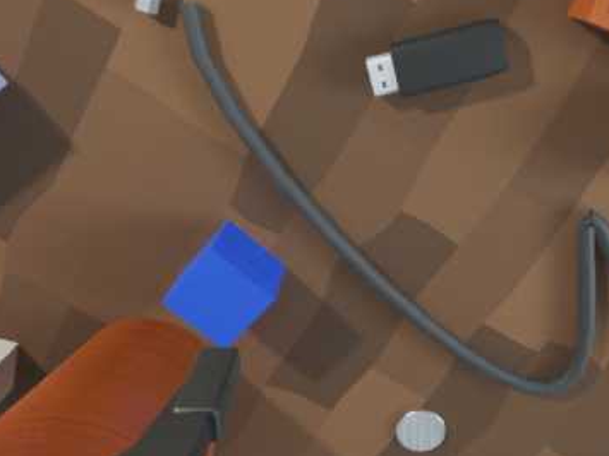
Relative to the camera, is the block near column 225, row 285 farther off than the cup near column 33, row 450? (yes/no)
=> yes
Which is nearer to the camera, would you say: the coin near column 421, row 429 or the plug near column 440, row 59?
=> plug
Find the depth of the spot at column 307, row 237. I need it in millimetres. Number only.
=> 276
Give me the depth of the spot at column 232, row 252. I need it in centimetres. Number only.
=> 25.8
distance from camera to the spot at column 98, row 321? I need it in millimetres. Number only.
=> 301
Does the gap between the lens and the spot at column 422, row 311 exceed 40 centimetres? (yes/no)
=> no
